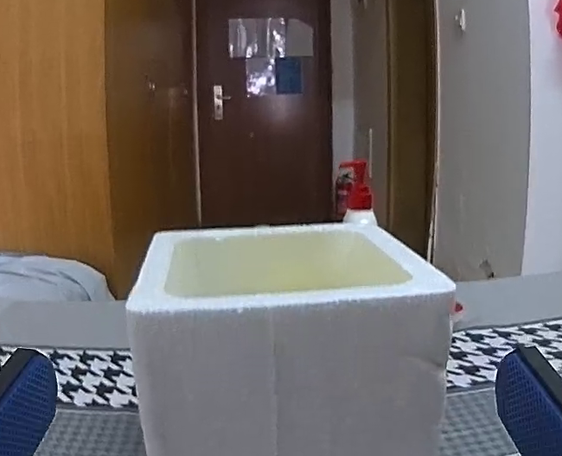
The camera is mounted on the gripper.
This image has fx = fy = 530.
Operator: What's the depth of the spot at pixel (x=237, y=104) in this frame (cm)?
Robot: That's 396 centimeters.
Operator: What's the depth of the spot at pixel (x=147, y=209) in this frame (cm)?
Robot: That's 211 centimeters.
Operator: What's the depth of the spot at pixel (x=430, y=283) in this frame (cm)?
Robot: That's 29 centimeters.
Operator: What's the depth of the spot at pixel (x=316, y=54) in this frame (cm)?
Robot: That's 391 centimeters.
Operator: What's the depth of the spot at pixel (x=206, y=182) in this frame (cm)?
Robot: That's 407 centimeters.
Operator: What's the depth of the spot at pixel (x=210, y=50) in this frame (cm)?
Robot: That's 385 centimeters.
